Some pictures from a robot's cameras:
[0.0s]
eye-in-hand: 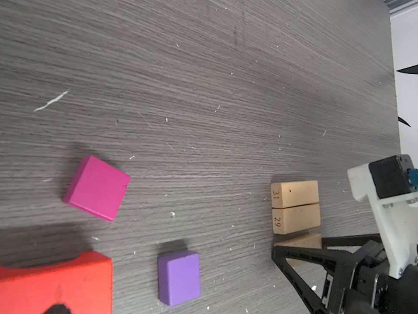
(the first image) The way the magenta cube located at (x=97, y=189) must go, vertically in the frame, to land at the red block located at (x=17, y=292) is down.
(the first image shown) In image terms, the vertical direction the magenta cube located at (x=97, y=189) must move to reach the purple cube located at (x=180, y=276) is down.
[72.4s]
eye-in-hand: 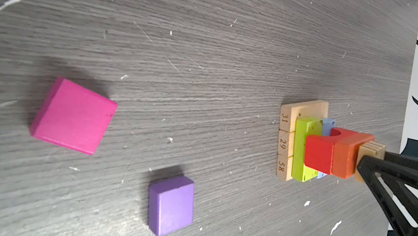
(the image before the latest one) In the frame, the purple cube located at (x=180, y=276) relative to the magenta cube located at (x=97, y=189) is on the right.
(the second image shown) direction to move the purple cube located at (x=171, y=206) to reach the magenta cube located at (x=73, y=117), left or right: left
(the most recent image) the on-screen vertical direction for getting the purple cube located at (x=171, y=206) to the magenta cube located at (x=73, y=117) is up
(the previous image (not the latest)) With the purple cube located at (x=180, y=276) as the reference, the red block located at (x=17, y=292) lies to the left in the picture.
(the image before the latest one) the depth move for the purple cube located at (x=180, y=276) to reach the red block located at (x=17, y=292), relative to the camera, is closer
